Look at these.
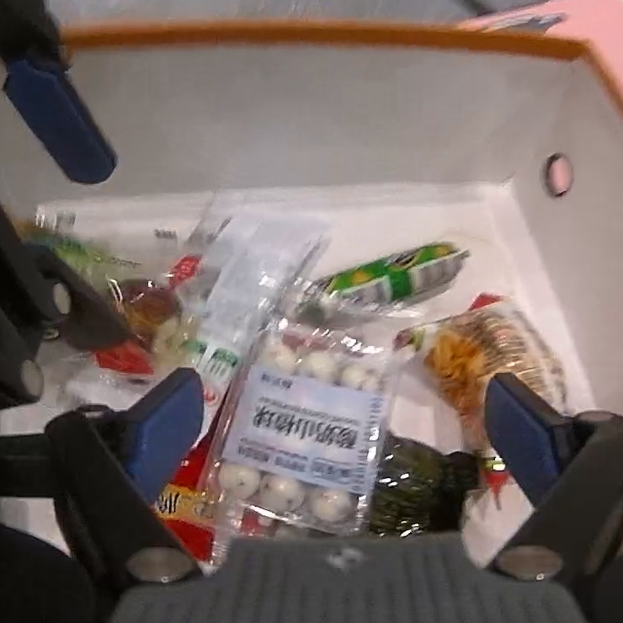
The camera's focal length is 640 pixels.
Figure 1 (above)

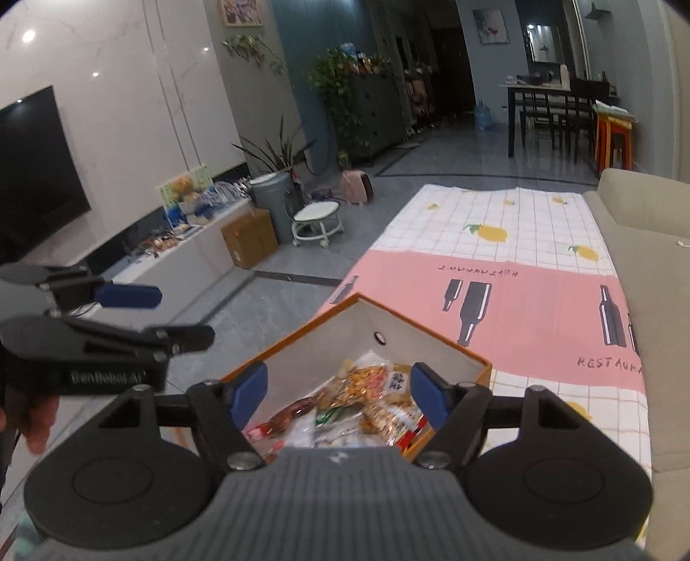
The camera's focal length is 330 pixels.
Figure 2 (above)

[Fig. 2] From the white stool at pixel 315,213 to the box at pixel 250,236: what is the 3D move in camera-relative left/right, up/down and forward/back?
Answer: 35.5 cm to the left, 12.3 cm down, 0.9 cm back.
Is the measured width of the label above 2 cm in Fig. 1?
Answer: Yes.
